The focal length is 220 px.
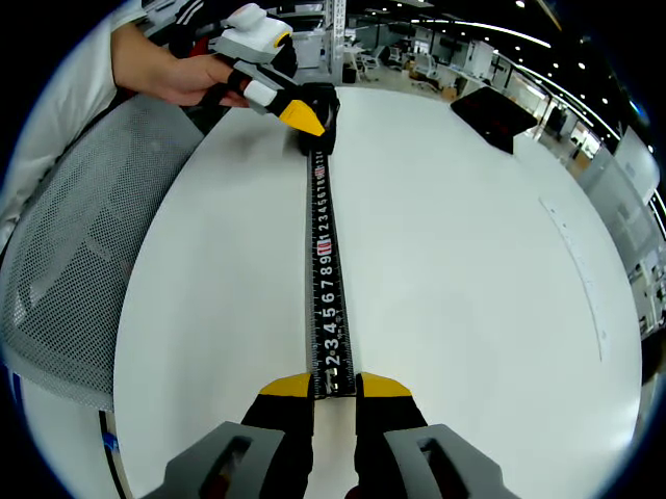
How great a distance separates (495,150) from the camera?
310 mm

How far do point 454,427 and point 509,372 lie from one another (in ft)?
0.214

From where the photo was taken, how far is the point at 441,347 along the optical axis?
0.134 m

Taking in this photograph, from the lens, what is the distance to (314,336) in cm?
13.2

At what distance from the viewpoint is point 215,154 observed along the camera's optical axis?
0.847ft

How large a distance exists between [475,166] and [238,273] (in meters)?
0.332

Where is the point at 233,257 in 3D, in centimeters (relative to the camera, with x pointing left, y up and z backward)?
(8.2, 0.6, -16.3)

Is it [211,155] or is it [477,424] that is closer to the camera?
[477,424]

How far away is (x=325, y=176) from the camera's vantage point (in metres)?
0.211

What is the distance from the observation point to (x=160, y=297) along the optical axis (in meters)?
0.141

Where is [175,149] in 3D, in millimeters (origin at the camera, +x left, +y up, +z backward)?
(263, 189, -251)

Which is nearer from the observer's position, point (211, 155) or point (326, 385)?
point (326, 385)

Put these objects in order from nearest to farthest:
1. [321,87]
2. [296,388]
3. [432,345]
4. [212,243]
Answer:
[296,388] → [432,345] → [212,243] → [321,87]

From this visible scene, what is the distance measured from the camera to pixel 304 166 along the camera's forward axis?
0.234m

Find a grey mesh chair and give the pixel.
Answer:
(72,270)

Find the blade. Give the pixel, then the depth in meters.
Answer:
(327, 270), 0.156 meters

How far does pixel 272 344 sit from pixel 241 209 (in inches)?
5.09

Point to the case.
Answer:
[321, 112]

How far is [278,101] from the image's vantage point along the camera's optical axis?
18.4cm

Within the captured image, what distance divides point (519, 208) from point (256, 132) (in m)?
0.406
